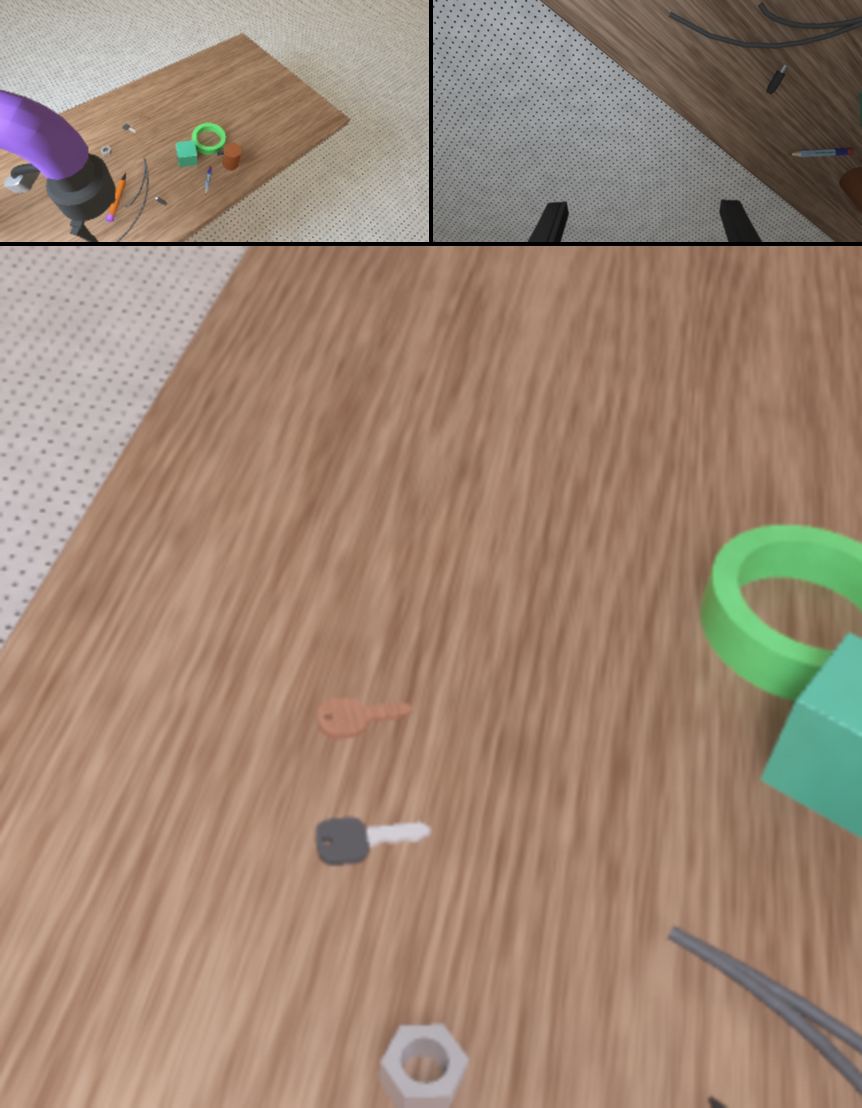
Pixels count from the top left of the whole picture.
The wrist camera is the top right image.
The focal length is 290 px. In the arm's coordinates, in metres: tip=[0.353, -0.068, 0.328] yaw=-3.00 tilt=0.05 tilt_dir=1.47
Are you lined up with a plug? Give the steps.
Plug: pixel (776, 79)
Going straight down, the gripper lands at: (645, 49)
Error right in the picture ≈ 0.156 m
Error up in the picture ≈ -0.034 m
Picture right, in the arm's axes = (cos(yaw), sin(yaw)) = (cos(-3.00), sin(-3.00)) = (-0.990, -0.141)
Picture up, in the arm's axes = (-sin(yaw), cos(yaw)) = (0.141, -0.990)
Move = error right × picture right + error up × picture up = 0.156 × (-0.990, -0.141) + (-0.034) × (0.141, -0.990) = (-0.159, 0.012) m
Target = tip + move = (0.353, -0.068) + (-0.159, 0.012) = (0.194, -0.056) m
Distance to move = √((-0.159)² + 0.012²) = 0.159 m
Lined up (within 0.02 m)? 0.159 ≥ 0.02, so no
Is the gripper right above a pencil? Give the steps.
Pencil: pixel (824, 152)
Going straight down, the gripper lands at: (645, 49)
Error right in the picture ≈ 0.245 m
Error up in the picture ≈ -0.142 m
Picture right, in the arm's axes = (cos(yaw), sin(yaw)) = (cos(-3.00), sin(-3.00)) = (-0.990, -0.141)
Picture up, in the arm's axes = (-sin(yaw), cos(yaw)) = (0.141, -0.990)
Move = error right × picture right + error up × picture up = 0.245 × (-0.990, -0.141) + (-0.142) × (0.141, -0.990) = (-0.263, 0.106) m
Target = tip + move = (0.353, -0.068) + (-0.263, 0.106) = (0.090, 0.038) m
Distance to move = √((-0.263)² + 0.106²) = 0.284 m
Lined up (within 0.02 m)? 0.284 ≥ 0.02, so no
